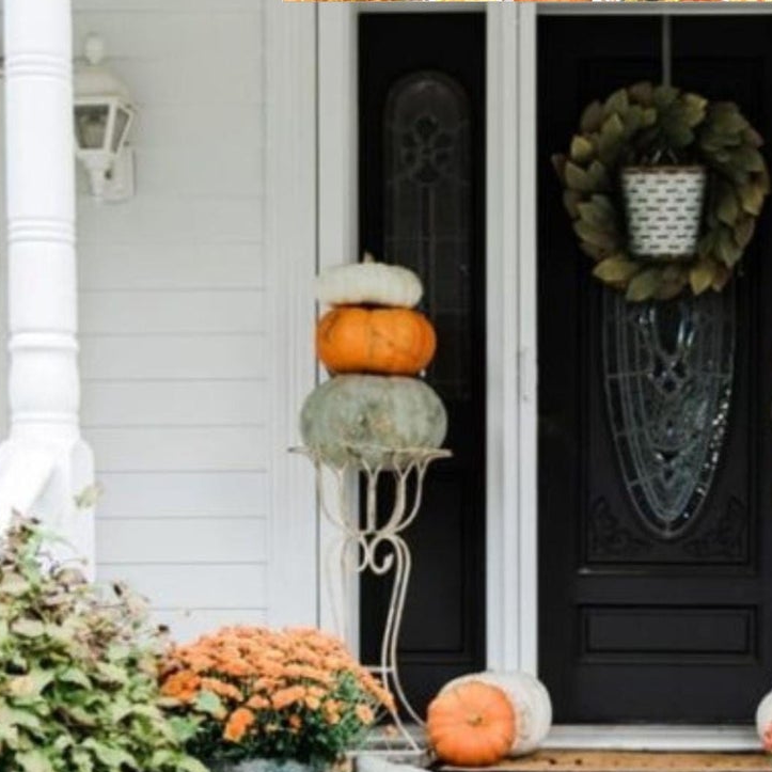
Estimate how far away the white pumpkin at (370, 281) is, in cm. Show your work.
Edges: (317, 286), (422, 284)
Real size ≈ 28.5 cm
Apparent size = √((422 - 317)² + (286 - 284)²) = 105 px
Focal length ≈ 2090 px
Depth = focal length × real size / apparent size = 2090 × 28.5 / 105 = 567.3 cm
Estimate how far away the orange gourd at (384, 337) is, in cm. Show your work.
Edges: (315, 338), (437, 344)
Real size ≈ 33.2 cm
Apparent size = √((437 - 315)² + (344 - 338)²) = 122 px
Depth = focal length × real size / apparent size = 2090 × 33.2 / 122 = 568.8 cm
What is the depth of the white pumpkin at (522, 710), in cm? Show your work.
Edges: (442, 696), (549, 696)
Real size ≈ 29.3 cm
Apparent size = 549 - 442 = 107 px
Depth = focal length × real size / apparent size = 2090 × 29.3 / 107 = 572.3 cm
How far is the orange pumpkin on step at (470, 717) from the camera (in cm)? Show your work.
Edges: (470, 677), (470, 769)
Real size ≈ 24.4 cm
Apparent size = 769 - 677 = 92 px
Depth = focal length × real size / apparent size = 2090 × 24.4 / 92 = 554.3 cm
